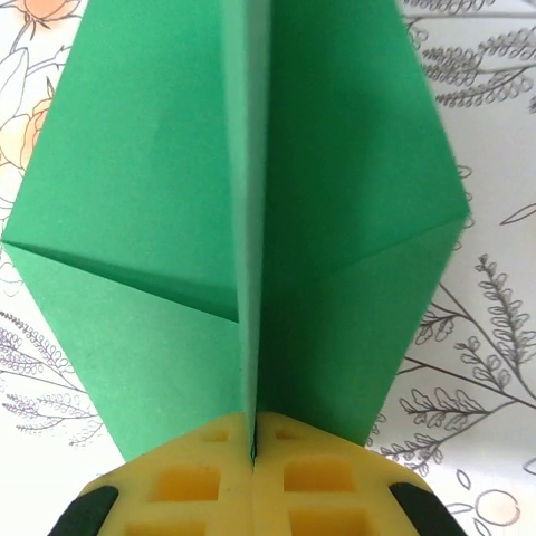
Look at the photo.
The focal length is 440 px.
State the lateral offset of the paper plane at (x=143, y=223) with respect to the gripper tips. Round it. Looks like 2cm to the left.
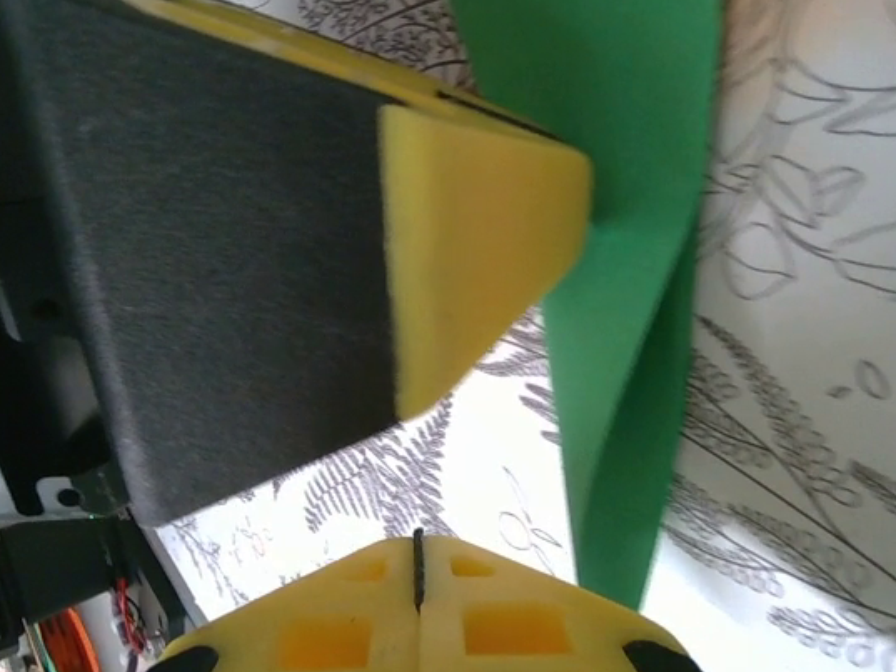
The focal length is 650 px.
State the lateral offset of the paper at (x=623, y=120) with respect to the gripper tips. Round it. Looks like 3cm to the right.
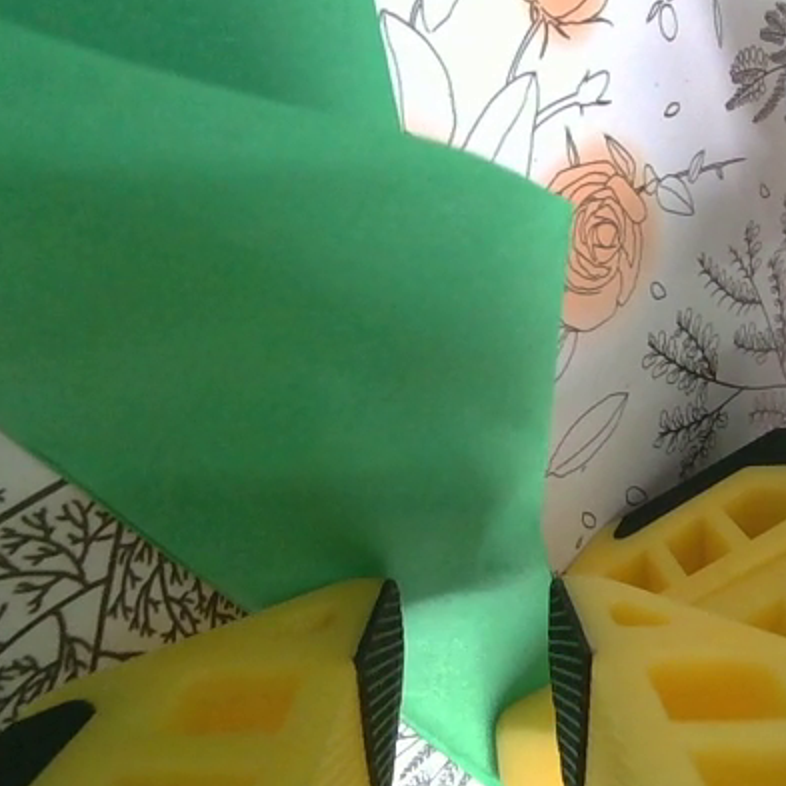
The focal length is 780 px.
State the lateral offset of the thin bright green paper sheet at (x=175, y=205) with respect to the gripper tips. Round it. Looks like 3cm to the left.
